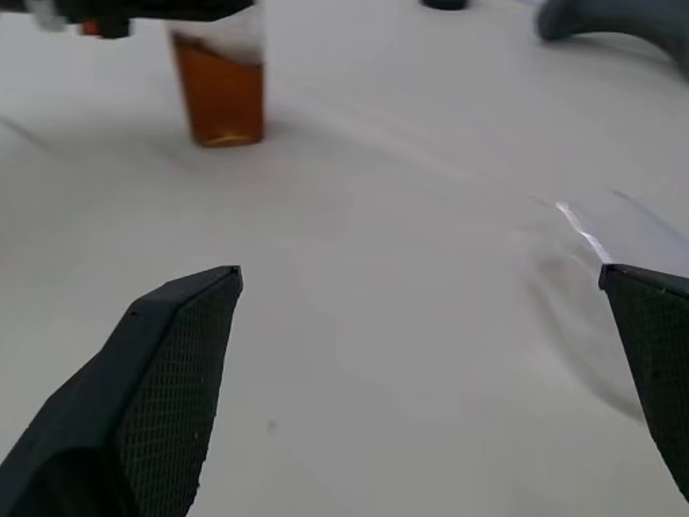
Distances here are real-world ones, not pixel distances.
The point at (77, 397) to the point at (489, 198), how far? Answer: ~31.4 cm
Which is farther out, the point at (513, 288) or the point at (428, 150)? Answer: the point at (428, 150)
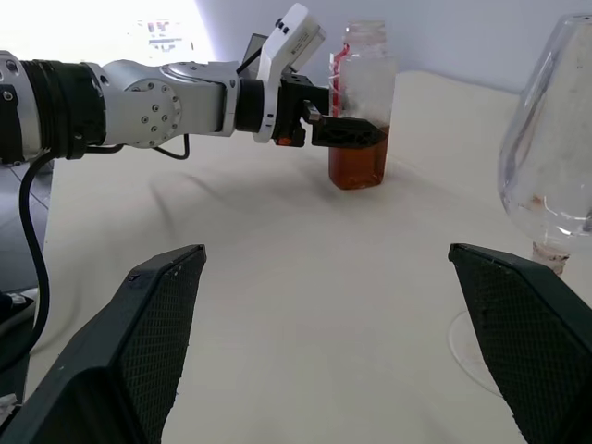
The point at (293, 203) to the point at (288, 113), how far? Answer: ~9.6 cm
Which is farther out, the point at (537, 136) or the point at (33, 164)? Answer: the point at (33, 164)
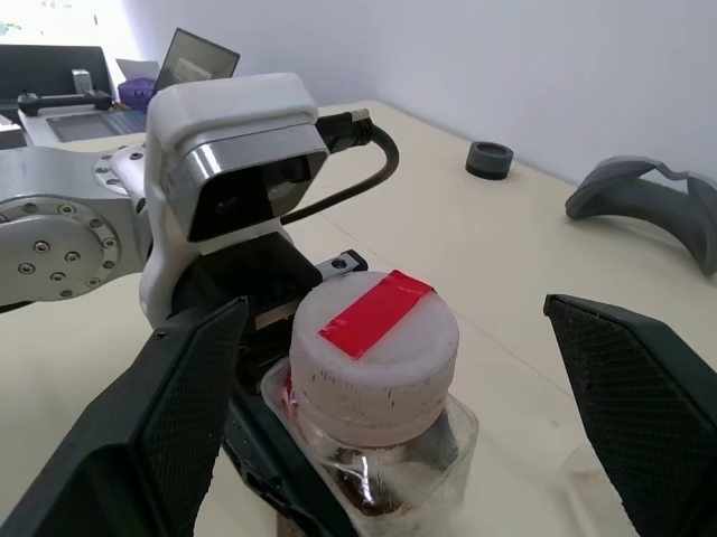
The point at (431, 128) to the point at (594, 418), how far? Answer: ~79.5 cm
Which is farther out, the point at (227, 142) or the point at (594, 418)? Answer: the point at (227, 142)
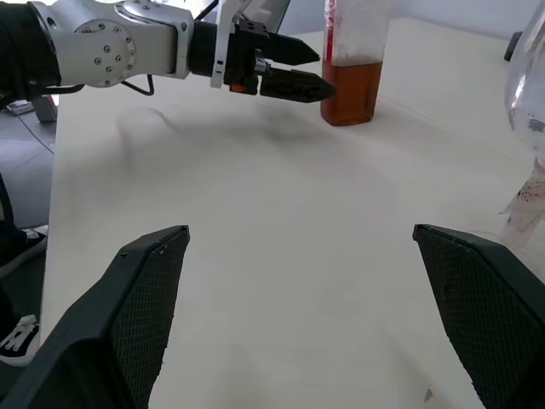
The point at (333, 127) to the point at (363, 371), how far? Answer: ~28.2 cm
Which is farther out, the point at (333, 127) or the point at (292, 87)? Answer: the point at (333, 127)
